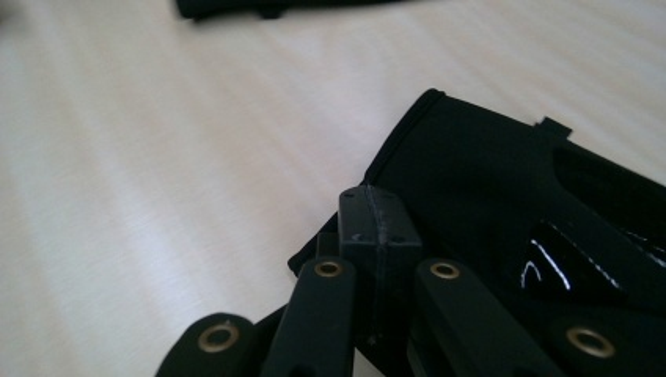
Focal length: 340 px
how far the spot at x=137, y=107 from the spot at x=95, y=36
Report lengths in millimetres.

Estimated: 66 millimetres.

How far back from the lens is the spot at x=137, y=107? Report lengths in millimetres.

That's 174 millimetres.

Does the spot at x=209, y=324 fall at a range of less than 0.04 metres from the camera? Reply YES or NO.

NO

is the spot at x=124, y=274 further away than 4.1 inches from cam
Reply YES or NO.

YES

